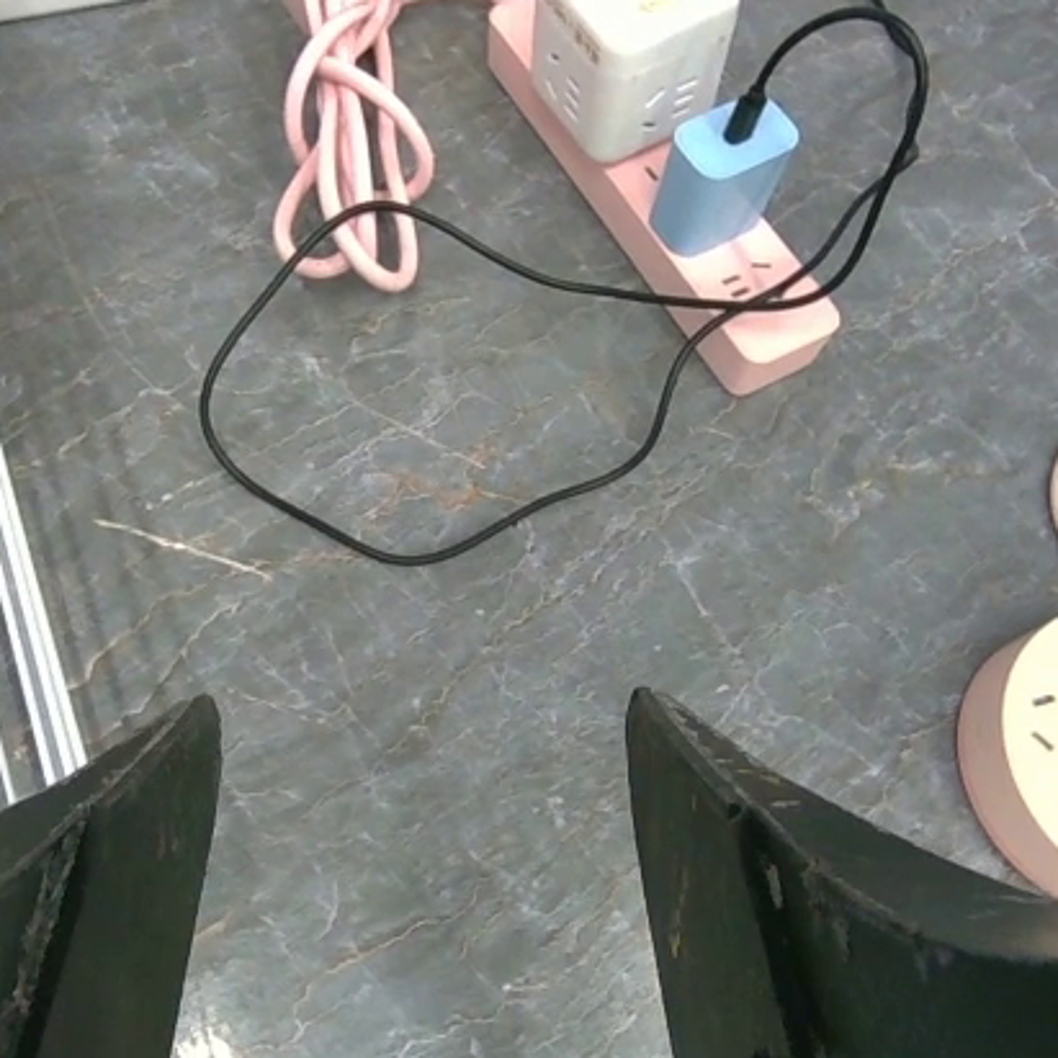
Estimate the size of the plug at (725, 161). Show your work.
Physical size: about 5.5 cm
Edge pixels: (683, 252), (752, 106)
Size in the image = sqrt((752 - 683)^2 + (252 - 106)^2) = 161 px
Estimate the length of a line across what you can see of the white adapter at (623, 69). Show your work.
Physical size: about 7.1 cm
Edge pixels: (534, 69), (722, 69)
Size in the image = 722 - 534 = 188 px
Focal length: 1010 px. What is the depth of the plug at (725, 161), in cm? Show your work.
Depth = focal length * physical size / size in the image = 1010 * 5.5 / 161 = 34.5 cm
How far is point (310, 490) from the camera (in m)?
0.372
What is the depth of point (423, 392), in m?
0.388
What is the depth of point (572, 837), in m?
0.329
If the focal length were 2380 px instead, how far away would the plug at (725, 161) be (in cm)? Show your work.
Depth = focal length * physical size / size in the image = 2380 * 5.5 / 161 = 81.3 cm
